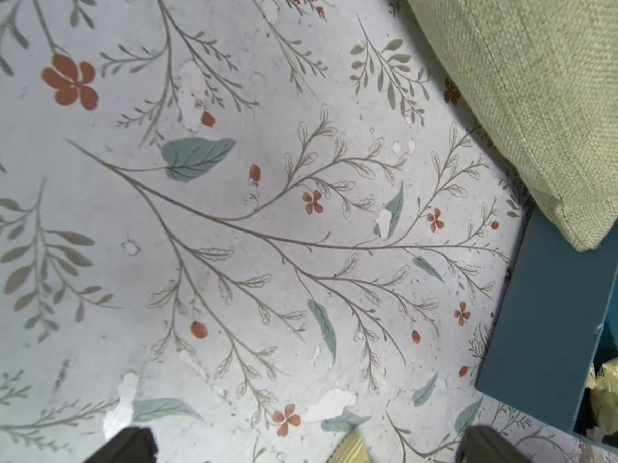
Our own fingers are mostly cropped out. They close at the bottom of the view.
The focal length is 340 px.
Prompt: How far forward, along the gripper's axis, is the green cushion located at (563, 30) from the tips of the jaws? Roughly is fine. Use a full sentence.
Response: In the pointing direction, the distance still to close between the jaws and the green cushion located at (563, 30) is 9cm.

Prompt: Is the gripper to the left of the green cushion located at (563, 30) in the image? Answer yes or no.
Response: yes

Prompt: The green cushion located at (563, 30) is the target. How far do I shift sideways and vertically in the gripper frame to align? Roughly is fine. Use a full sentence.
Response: It's 9cm to the right and 10cm up in the gripper's frame.

